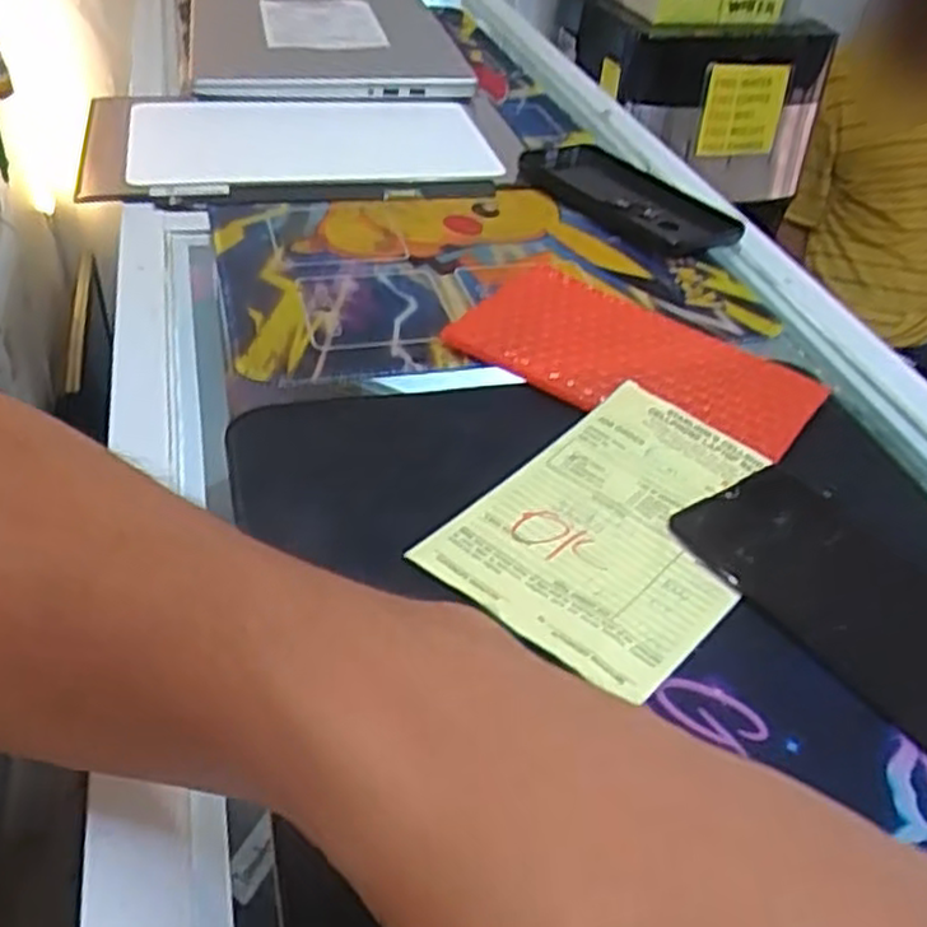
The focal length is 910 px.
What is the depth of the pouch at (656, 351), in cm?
46.0
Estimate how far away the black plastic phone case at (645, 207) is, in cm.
62.6
